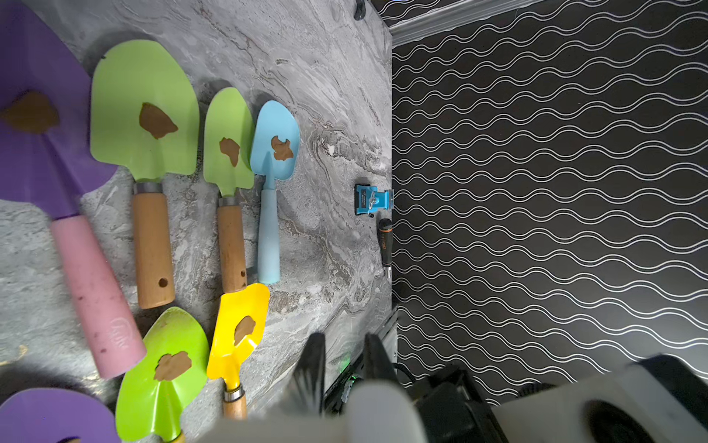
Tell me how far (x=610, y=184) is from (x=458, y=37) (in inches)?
17.98

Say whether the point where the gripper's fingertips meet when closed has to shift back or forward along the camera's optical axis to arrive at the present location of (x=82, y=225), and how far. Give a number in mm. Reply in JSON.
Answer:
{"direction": "forward", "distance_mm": 64}

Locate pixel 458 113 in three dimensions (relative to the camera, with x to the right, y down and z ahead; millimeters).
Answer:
(282, -232, 636)

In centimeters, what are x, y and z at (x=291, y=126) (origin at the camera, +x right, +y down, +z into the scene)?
(-7.5, -10.1, 32.2)

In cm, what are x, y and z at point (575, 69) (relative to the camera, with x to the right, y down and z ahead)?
(47.4, -27.3, 51.5)

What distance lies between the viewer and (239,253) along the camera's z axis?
9.72 inches

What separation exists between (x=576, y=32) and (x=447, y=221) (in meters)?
0.454

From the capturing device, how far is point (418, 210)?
70.3 centimetres

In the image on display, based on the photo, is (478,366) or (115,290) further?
(478,366)

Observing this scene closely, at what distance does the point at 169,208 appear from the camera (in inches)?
8.53

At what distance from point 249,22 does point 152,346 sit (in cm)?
31.6

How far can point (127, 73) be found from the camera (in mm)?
180

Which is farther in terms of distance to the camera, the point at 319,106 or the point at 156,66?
the point at 319,106

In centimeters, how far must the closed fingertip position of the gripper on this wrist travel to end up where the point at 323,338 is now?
1.1

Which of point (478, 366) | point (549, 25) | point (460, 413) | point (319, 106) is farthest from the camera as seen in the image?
point (478, 366)

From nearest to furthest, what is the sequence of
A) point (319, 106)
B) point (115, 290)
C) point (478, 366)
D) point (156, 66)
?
point (115, 290)
point (156, 66)
point (319, 106)
point (478, 366)

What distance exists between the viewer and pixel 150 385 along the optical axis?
0.675 ft

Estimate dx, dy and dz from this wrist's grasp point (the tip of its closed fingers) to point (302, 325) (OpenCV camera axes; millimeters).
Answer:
(-71, 114, 281)

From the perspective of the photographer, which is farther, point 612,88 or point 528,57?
point 528,57

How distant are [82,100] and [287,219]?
217mm

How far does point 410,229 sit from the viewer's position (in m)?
0.719

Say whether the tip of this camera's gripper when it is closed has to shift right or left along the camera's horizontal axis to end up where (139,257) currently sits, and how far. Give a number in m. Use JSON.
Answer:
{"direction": "left", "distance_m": 0.153}

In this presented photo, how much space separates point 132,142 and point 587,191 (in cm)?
73.6

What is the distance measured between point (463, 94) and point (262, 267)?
620 millimetres

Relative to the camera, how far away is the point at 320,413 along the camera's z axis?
0.222 feet

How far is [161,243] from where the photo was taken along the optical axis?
0.189 meters

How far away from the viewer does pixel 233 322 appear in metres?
0.262
